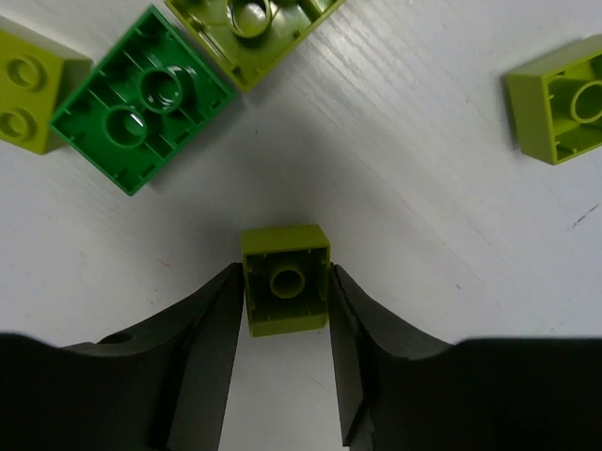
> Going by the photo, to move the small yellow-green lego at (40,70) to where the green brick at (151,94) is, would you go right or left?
Right.
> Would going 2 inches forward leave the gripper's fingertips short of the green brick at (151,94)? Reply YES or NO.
NO.
